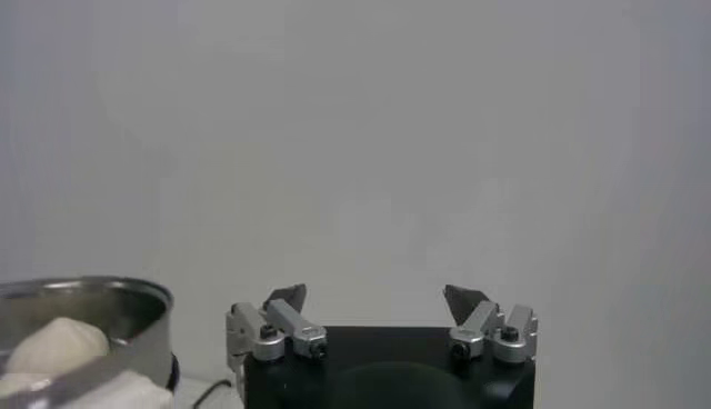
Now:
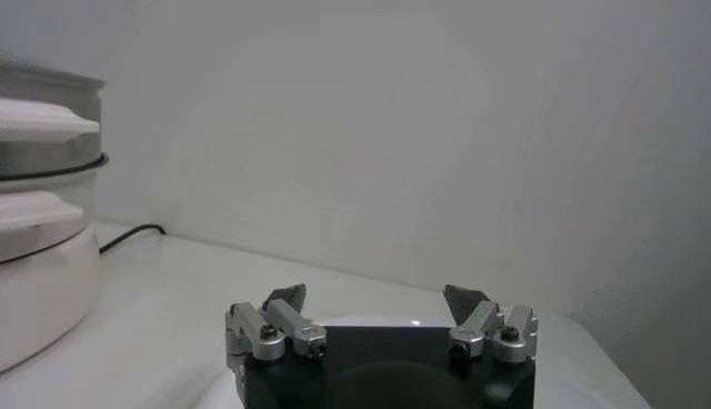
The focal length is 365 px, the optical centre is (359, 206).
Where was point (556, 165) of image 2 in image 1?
[650, 295]
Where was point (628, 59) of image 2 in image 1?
out of view
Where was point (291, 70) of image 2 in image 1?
[344, 221]
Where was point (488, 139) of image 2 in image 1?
[563, 273]
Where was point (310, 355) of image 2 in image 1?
on the gripper
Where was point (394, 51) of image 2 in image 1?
[446, 194]
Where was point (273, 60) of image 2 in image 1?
[326, 213]
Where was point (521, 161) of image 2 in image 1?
[607, 294]
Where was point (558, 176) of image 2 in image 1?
[656, 307]
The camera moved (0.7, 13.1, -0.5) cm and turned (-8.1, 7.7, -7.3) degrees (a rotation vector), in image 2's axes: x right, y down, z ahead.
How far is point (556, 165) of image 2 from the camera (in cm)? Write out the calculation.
Match in image 1: (650, 295)
Lens distortion: small
Corrected for the turn = (650, 295) rotated by (8.1, -7.7, 7.3) degrees = (562, 266)
Shift in y = 266 - 165 = 101 px
Pixels from centre = 266 - 206 = 60 px
Depth = (focal length * move down - pixels from centre * move ahead) / shift = (365 * 13.1 - 60 * (-0.5)) / 101 = (4781.5 - (-30)) / 101 = 4811.5 / 101 = 47.6 cm
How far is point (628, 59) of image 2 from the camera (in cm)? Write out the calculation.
Match in image 1: out of view, so can't triangulate
Estimated depth ≈ 43.2 cm
